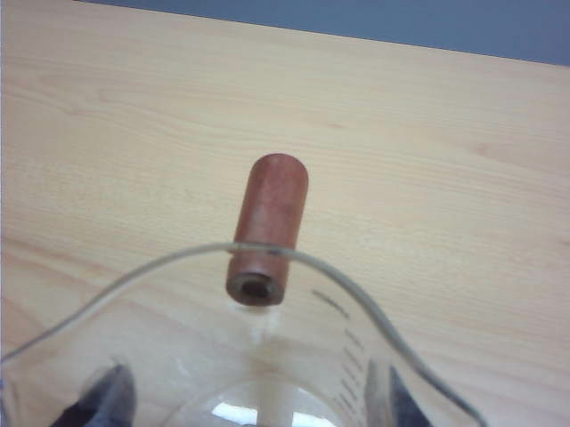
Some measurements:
> Is the surface at <116, 278> more remote from the camera than the little reddish-brown handle stub at <267, 230>? Yes or no?
yes
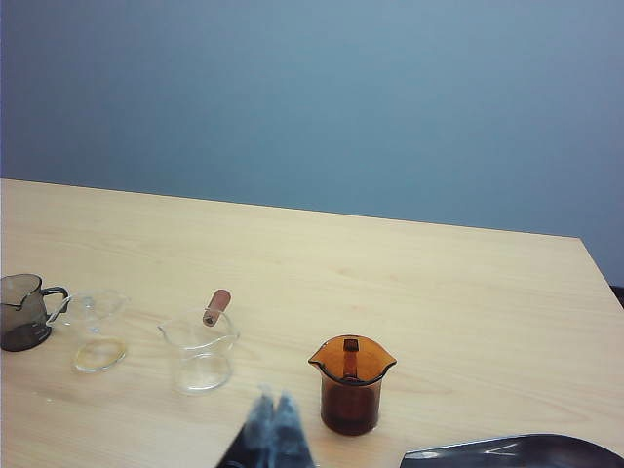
> Is the amber cup at <351, 385> more remote from the camera than the surface at <384, 137>? Yes or no?
no
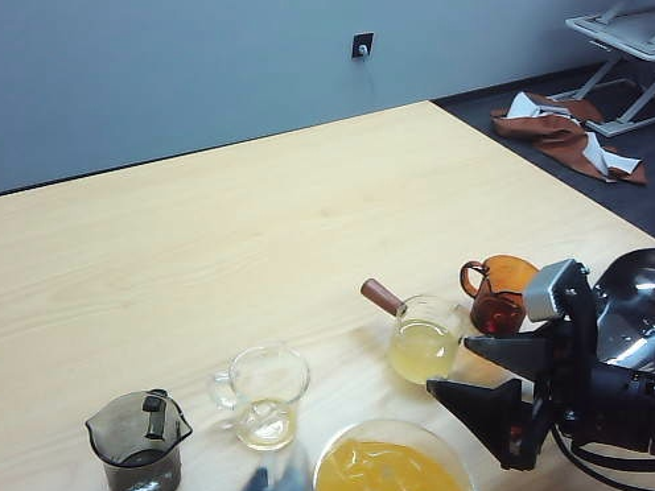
> Is the surface at <583, 479> more remote from the camera than the amber cup at <499, 291>? Yes or no?
no
